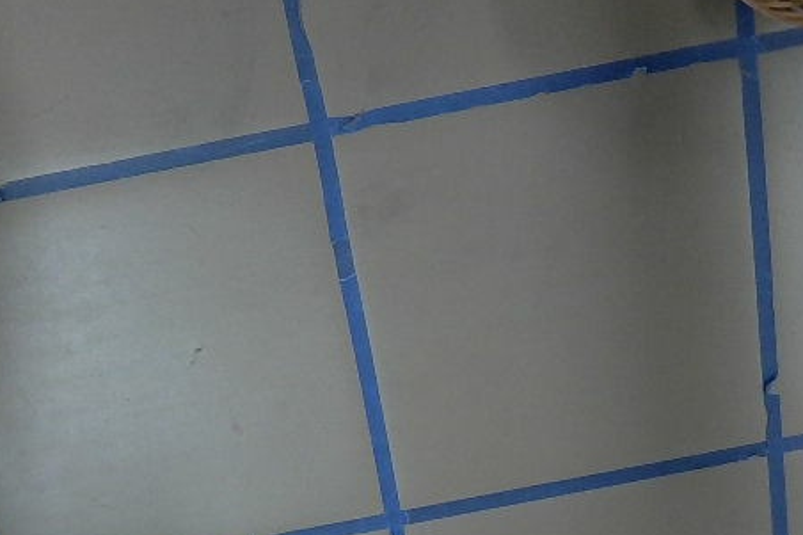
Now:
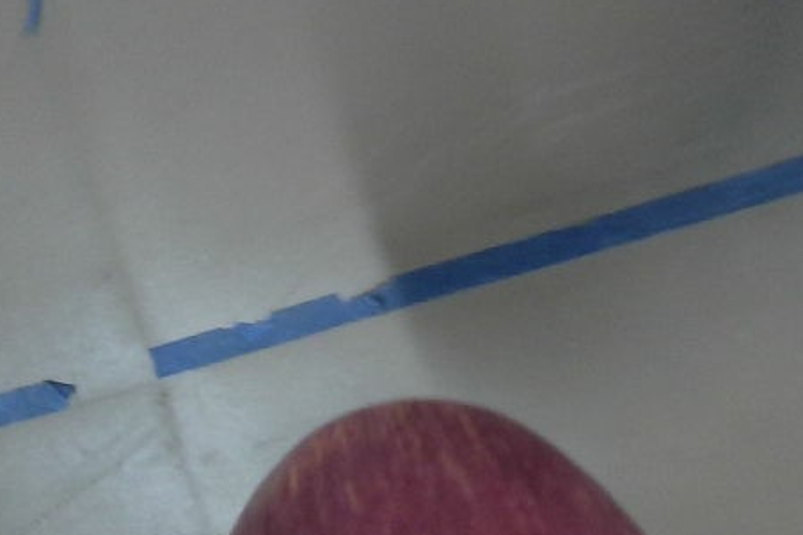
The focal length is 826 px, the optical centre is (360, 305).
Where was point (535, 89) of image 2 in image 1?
[82, 92]
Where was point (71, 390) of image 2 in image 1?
out of view
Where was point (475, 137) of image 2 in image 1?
[51, 113]
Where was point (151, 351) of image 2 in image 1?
out of view
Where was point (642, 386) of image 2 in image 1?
[141, 254]
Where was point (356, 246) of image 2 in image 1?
out of view
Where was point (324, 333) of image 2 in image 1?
out of view
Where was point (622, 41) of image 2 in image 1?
[126, 72]
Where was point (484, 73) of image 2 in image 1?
[56, 80]
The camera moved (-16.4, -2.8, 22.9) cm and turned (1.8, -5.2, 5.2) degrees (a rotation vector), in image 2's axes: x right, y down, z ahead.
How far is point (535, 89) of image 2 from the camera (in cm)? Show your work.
Match in image 1: (82, 92)
Lens distortion: small
Corrected for the turn = (82, 92) rotated by (-1.8, 5.2, -5.2) degrees = (149, 146)
Shift in x = 149 - 535 = -386 px
Pixels from centre = 149 - 360 = -211 px
Depth = (focal length * move right - pixels from centre * move ahead) / shift = (826 * (-16.4) - (-211) * 22.9) / (-386) = (-13546.4 - (-4831.9)) / (-386) = -8714.5 / (-386) = 22.6 cm
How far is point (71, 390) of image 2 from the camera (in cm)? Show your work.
Match in image 1: out of view, so can't triangulate
Estimated depth ≈ 25.0 cm
